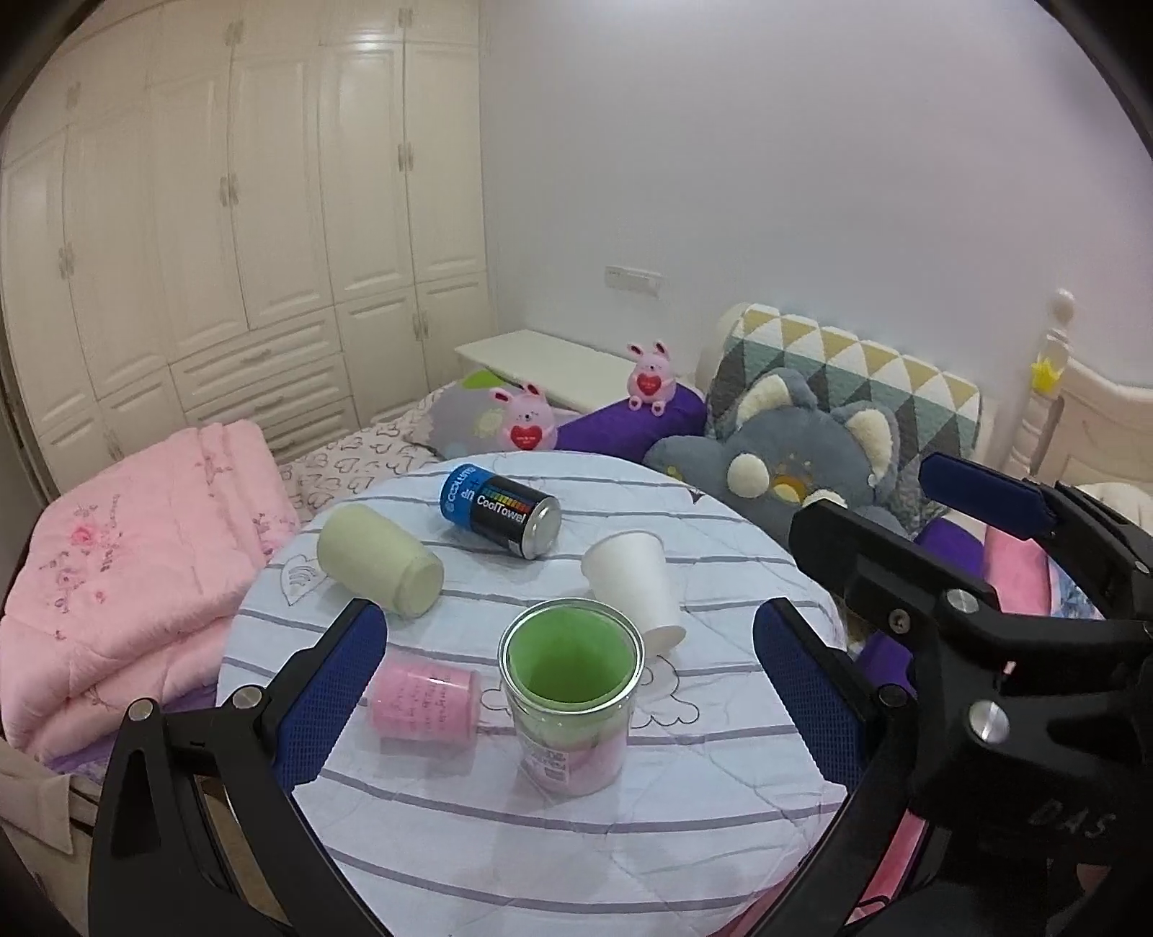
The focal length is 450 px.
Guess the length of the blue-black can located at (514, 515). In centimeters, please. Approximately 12.2 centimeters.
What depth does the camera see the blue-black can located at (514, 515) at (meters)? Roughly 0.396 meters from the viewpoint.
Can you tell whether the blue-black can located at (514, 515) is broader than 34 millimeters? Yep.
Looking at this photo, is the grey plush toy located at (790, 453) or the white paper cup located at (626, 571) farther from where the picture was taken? Farther: the grey plush toy
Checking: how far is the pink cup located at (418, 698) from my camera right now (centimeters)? Around 24.3 centimeters.
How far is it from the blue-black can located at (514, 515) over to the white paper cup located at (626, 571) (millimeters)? About 120 millimeters apart.
